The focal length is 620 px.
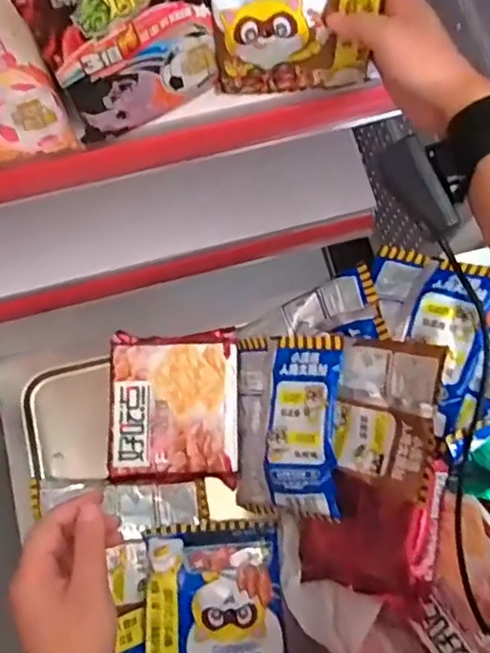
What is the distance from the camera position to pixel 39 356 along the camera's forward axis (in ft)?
3.721

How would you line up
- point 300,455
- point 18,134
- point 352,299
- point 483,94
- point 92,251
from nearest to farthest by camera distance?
point 483,94 → point 18,134 → point 300,455 → point 352,299 → point 92,251

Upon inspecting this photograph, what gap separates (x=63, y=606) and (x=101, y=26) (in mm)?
358

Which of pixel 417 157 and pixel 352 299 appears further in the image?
pixel 352 299

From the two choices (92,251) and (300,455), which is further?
(92,251)

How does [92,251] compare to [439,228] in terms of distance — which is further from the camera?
[92,251]

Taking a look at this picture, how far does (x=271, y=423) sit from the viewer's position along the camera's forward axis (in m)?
0.553

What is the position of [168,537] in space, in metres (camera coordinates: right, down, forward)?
(-0.070, 0.194, 0.571)

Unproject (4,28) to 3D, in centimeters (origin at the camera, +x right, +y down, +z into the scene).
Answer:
(-15.7, -19.6, 41.1)

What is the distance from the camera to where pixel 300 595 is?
56.5 cm

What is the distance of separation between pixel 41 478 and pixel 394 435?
0.343 meters

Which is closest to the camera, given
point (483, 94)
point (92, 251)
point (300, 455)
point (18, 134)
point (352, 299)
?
point (483, 94)

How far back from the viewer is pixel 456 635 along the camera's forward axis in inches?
19.49

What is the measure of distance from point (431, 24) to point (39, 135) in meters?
0.291

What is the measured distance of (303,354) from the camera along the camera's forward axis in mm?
547

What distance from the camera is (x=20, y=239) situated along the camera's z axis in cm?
98.5

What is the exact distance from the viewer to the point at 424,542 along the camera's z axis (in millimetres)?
502

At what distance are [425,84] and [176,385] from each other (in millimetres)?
337

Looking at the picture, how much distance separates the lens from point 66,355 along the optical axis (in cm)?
121.7

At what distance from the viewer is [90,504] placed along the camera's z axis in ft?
1.311

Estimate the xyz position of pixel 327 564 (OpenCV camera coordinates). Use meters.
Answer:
(0.074, 0.212, 0.547)

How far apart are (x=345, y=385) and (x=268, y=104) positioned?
246mm

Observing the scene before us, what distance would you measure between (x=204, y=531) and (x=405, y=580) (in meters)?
0.185
